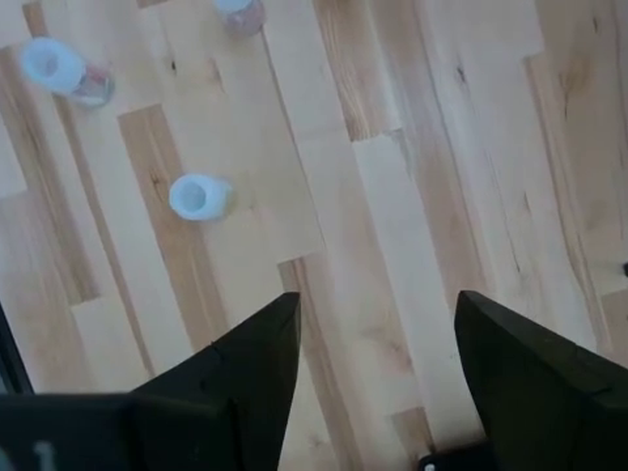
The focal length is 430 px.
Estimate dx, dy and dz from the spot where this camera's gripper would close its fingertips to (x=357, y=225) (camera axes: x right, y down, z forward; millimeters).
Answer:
(20, -28, 250)

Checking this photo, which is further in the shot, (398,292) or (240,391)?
(398,292)

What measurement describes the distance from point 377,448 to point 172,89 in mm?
354

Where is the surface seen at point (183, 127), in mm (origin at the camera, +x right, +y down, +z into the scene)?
(-106, -88, 355)

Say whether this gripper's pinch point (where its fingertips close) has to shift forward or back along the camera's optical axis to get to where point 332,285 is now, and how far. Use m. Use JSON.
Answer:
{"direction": "forward", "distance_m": 0.255}

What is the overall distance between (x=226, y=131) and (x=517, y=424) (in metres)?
0.324

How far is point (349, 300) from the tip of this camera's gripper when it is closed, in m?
0.258

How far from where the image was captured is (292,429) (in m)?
0.375

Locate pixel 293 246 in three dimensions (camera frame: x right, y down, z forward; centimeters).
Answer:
(-1.7, 0.9, 36.1)

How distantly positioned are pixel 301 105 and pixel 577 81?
23.3 centimetres

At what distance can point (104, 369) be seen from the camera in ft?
1.228

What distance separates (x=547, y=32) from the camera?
34.0 cm

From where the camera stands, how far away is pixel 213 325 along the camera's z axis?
369 mm

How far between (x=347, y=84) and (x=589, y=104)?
206mm

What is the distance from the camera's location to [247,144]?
35.5 centimetres

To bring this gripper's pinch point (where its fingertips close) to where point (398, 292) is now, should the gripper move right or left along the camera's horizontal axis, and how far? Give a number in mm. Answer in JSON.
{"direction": "right", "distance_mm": 56}

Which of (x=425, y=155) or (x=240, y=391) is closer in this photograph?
(x=240, y=391)

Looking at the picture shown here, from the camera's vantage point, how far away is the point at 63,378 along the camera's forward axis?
0.376 meters

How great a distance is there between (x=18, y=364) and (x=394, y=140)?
0.371m

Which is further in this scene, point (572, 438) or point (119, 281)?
point (119, 281)

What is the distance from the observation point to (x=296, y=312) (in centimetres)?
9.9

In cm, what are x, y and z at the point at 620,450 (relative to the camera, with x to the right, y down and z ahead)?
(3.7, 2.6, 4.8)

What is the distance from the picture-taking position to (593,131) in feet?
1.135

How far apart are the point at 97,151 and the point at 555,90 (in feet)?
1.259

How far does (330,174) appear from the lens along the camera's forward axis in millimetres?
355
